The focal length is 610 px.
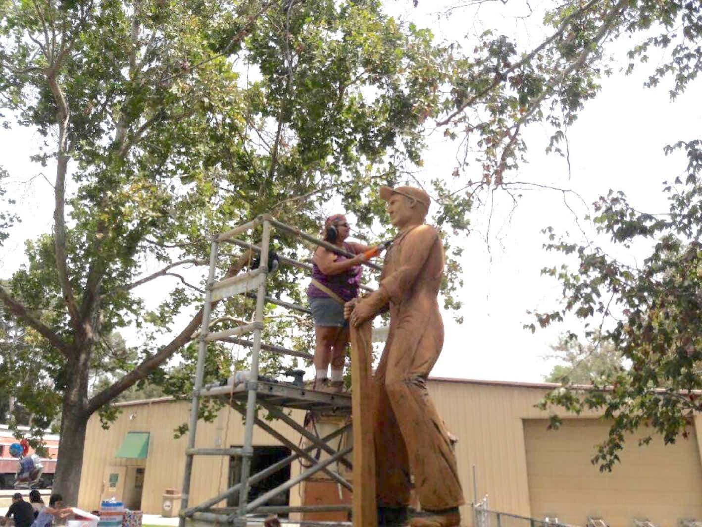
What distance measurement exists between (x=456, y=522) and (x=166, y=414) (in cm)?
2353

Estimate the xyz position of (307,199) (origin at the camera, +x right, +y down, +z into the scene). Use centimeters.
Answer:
(-85, -125, 1195)

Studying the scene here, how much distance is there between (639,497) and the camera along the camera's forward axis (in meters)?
17.7

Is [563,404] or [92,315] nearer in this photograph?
[563,404]

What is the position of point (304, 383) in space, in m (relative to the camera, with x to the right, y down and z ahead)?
(-0.45, 1.17, 5.98)

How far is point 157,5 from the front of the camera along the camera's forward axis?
10938 mm

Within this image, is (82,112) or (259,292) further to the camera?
(82,112)

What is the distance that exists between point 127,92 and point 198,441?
53.6ft

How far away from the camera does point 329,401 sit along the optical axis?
5238 mm

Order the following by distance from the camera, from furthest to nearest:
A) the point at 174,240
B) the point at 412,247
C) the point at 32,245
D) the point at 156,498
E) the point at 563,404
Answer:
the point at 156,498, the point at 32,245, the point at 174,240, the point at 563,404, the point at 412,247

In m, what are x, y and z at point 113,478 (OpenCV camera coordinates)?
(-10.36, 9.37, 26.72)

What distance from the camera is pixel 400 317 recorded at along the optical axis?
4.59m

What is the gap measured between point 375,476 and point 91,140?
10768 mm

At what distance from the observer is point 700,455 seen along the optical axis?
17438 millimetres

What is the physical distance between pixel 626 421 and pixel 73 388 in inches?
432

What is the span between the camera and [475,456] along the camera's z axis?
19109 millimetres

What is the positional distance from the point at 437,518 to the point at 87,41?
35.9 feet

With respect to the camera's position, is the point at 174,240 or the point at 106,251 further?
the point at 174,240

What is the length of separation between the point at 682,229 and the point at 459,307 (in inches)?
189

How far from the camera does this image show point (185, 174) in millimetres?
12391

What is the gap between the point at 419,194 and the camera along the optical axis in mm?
5125

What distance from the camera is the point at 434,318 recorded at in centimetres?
455

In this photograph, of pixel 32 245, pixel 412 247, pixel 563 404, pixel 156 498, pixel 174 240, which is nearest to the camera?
pixel 412 247
